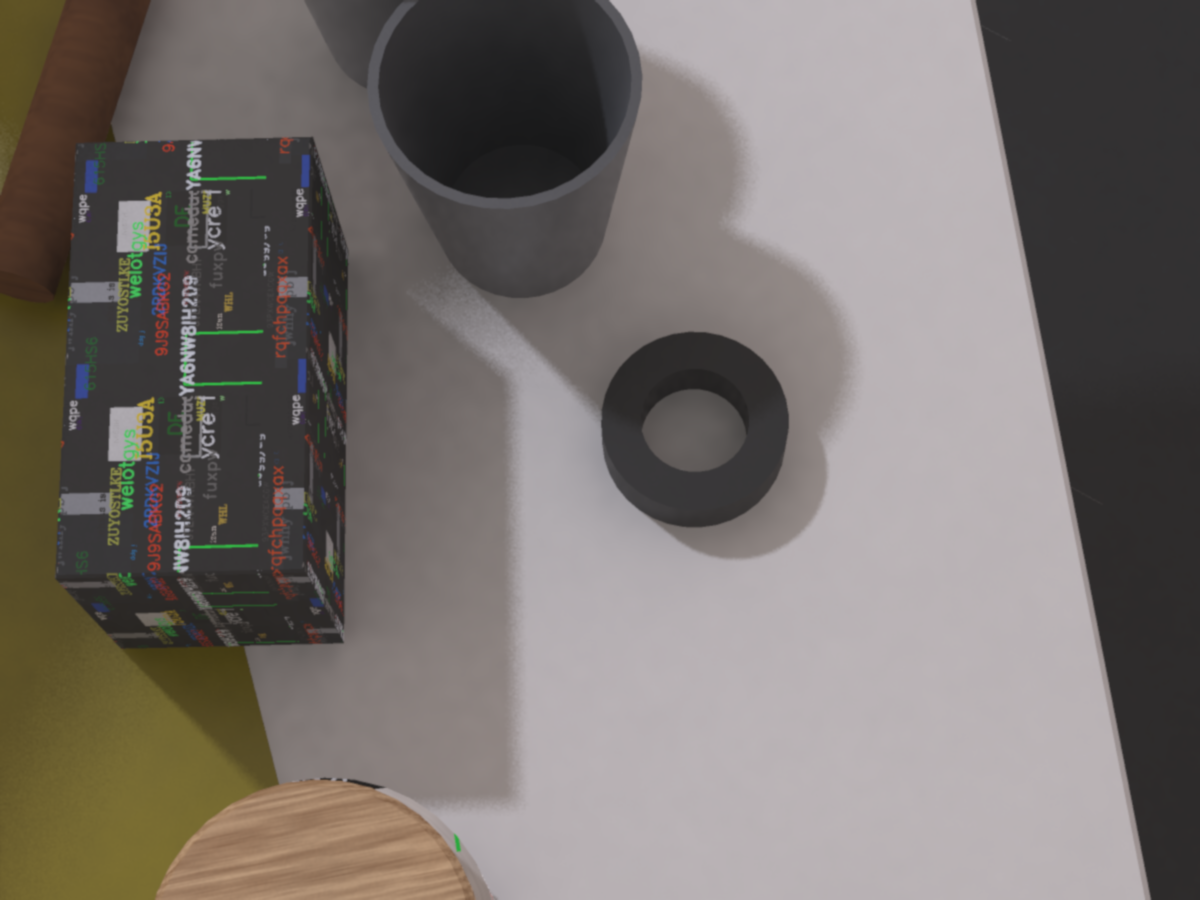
Input: What's the length of the vector from the box at (205, 395) to the cup at (509, 130)? Reply in plain English.
Output: Around 15.3 cm, point to point.
Input: Depth-wise, the box at (205, 395) or the cup at (509, 130): which comes first? Reply in plain English.
Output: The nearer one is the box.
Input: If I drew a straight line from the surface at (298, 466) to the surface at (505, 807), how long would it be? Reply in plain English.
Output: Straight line: 12.7 cm.
Input: Give me the direct distance from the surface at (210, 554) to the surface at (231, 654). Reply in plain English.
Output: roughly 8.6 cm
